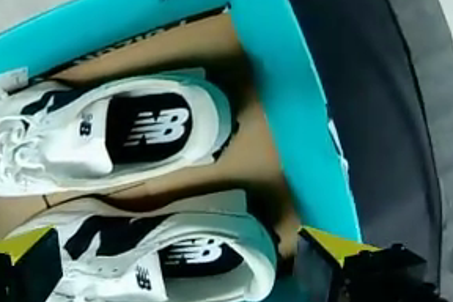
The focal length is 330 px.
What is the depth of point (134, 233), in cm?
25.6
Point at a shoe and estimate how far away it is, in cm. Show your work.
Position in the image: (52, 137)
Endpoints: (87, 90), (95, 189)
Size in the image = √((95 − 87)² + (189 − 90)²) = 99 px
True size ≈ 7.2 cm
Depth = focal length × true size / size in the image = 330 × 7.2 / 99 = 24.0 cm
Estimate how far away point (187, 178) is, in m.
0.33
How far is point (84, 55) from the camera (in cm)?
29.5
